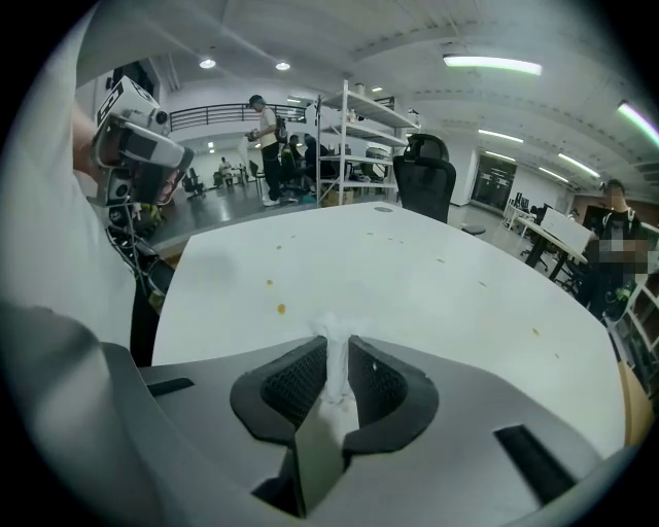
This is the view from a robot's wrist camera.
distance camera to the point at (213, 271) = 7.2 in
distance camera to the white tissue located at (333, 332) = 4.8 in
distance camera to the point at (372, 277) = 7.4 in
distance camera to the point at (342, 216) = 14.9 in
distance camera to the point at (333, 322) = 5.2 in
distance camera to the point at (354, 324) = 5.3 in
